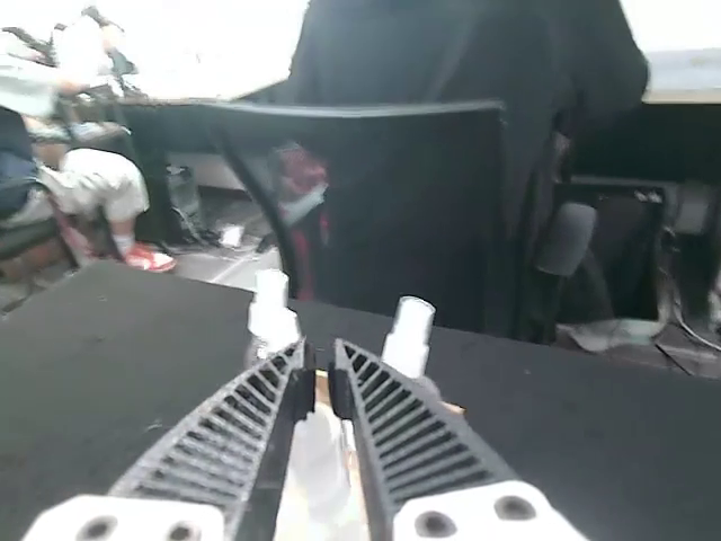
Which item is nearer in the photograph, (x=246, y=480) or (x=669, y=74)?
(x=246, y=480)

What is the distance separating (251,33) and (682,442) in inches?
91.35

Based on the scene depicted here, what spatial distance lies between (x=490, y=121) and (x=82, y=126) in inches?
71.91

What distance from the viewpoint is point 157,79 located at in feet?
7.38

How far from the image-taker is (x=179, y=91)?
7.055 ft

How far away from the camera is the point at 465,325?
2.584ft

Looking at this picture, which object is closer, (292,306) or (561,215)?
(292,306)

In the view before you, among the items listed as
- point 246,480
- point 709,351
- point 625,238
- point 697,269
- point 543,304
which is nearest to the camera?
point 246,480

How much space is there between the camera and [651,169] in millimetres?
1698

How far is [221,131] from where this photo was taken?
28.29 inches

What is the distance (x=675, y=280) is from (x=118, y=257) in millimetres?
2010

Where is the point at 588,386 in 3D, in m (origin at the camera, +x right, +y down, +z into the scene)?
(0.183, 0.094, 0.398)

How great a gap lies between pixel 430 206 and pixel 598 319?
23.48 inches

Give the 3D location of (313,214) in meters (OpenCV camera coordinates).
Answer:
(-0.061, -0.077, 0.794)

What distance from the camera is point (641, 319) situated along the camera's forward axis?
4.400 ft

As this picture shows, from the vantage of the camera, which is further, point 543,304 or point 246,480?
point 543,304

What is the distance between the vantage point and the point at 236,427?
10.0cm

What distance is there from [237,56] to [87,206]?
982 millimetres

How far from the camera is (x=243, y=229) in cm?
241.7

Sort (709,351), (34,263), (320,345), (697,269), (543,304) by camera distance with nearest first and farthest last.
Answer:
(320,345) < (543,304) < (709,351) < (697,269) < (34,263)

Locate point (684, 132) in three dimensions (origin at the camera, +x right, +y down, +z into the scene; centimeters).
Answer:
(103.8, -41.3, 160.6)

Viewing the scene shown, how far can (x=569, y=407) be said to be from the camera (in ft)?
1.25

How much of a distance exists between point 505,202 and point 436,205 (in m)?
0.09
